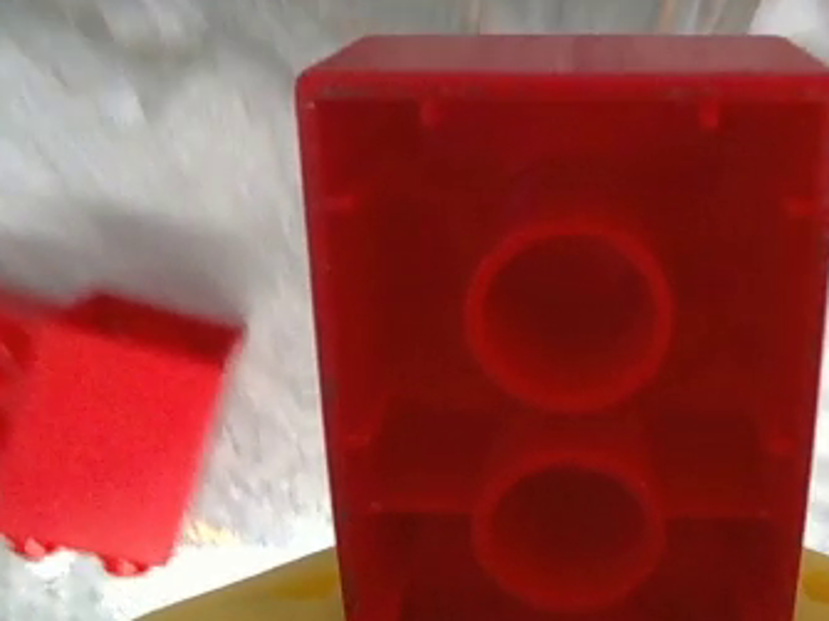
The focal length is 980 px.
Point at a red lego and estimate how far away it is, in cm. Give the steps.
Position in the image: (570, 233)
Opposite edges: (327, 432), (810, 432)
Size in the image = 810 - 327 = 483 px
Real size ≈ 3.0 cm
Distance = focal length * real size / size in the image = 980 * 3.0 / 483 = 6.1 cm
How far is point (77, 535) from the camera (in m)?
0.17
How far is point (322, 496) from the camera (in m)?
0.20
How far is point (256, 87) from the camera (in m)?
0.19
